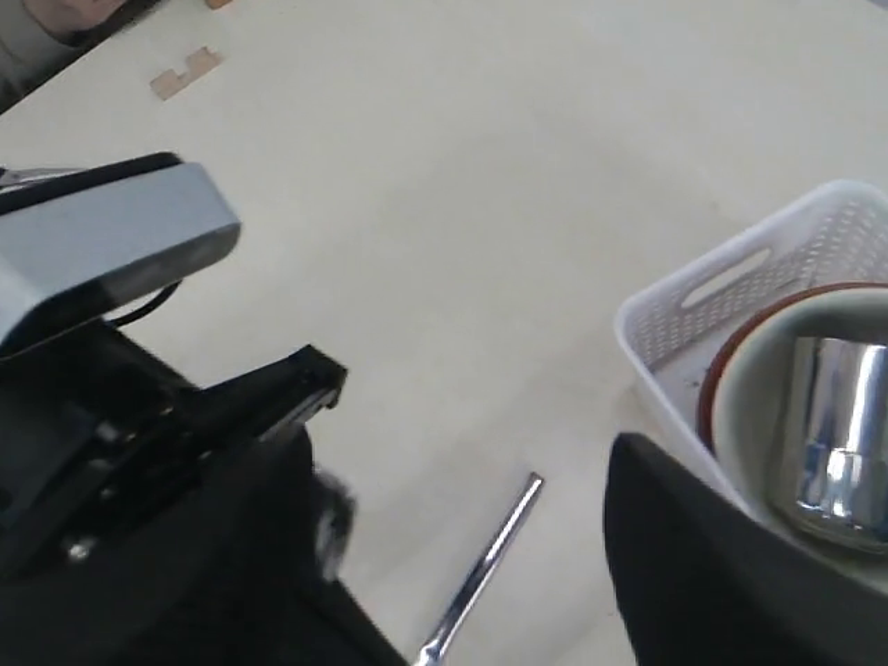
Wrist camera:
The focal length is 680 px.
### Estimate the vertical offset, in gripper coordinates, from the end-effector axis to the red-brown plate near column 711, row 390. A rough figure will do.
Move 91 mm down.

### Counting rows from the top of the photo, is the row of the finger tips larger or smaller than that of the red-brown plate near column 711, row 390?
The row number is larger for the finger tips.

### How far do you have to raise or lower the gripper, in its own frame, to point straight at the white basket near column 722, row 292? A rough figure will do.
Go 49 mm down.

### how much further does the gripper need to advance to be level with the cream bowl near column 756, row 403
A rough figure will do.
That'd be 185 mm.

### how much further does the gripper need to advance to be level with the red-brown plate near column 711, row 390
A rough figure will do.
That'd be 214 mm.

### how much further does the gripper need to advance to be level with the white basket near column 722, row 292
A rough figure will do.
That'd be 245 mm.

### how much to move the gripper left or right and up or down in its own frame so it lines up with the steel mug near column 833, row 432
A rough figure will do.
Go 163 mm right and 77 mm down.

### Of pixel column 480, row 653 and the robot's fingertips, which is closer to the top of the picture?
The robot's fingertips are nearer the top of the picture than pixel column 480, row 653.

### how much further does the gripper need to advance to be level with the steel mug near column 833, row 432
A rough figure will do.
That'd be 149 mm.

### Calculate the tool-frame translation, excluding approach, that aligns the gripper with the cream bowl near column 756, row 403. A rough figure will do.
Go 148 mm right and 83 mm down.

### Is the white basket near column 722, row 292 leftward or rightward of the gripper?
The answer is right.

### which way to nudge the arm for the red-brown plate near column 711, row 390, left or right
Hmm, right.

